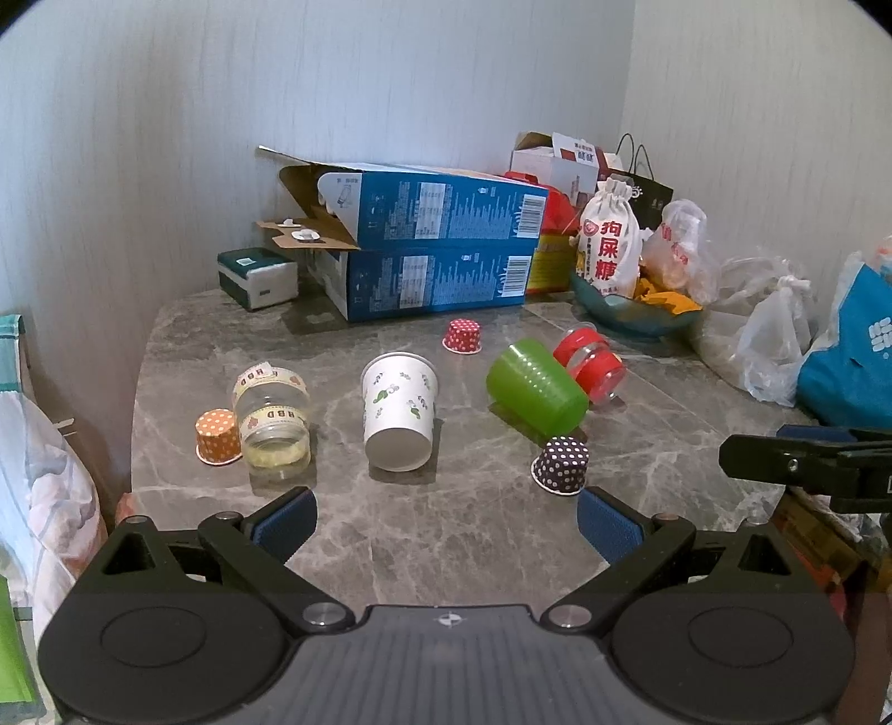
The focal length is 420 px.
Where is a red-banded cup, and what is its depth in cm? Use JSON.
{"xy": [590, 362], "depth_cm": 41.9}
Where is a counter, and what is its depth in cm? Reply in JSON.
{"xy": [446, 535], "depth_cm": 27.8}
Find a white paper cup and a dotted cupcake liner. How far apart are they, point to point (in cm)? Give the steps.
White paper cup: at (399, 413), depth ≈ 30.0 cm
Dotted cupcake liner: at (560, 465), depth ≈ 31.3 cm
Difference in the image plane ≈ 12.9 cm
Depth difference = 31.3 - 30.0 = 1.3 cm
Distance = √(difference in the image plane² + depth difference²) = √(12.9² + 1.3²) = 13.0 cm
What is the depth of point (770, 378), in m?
0.480
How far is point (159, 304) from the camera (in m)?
0.575
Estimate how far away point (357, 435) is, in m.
0.355
